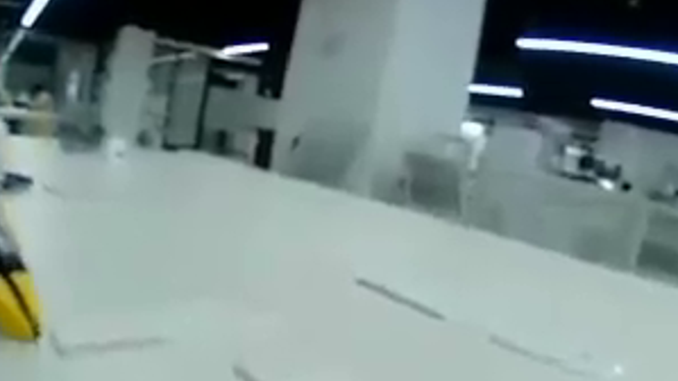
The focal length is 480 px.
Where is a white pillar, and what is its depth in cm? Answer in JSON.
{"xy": [388, 30], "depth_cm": 302.7}
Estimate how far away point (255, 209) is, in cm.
75.6
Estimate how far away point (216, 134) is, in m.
4.562
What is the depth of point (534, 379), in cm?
32.5
